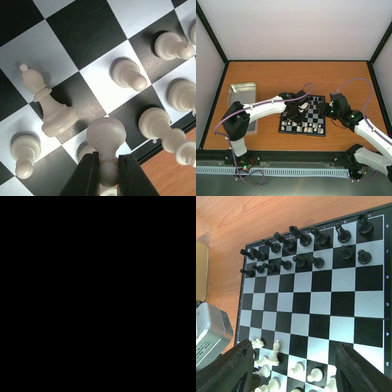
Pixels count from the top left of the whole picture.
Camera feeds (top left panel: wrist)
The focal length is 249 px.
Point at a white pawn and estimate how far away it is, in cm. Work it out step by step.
Pixel: (106, 134)
Edges: (106, 117), (106, 186)
Span in pixels = 186 - 117 = 69 px
Actual span ~ 2.4 cm
Depth = focal length * actual span / span in pixels = 249 * 2.4 / 69 = 8.7 cm
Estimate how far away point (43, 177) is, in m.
0.15
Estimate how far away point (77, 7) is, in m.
0.12
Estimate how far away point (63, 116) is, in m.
0.12
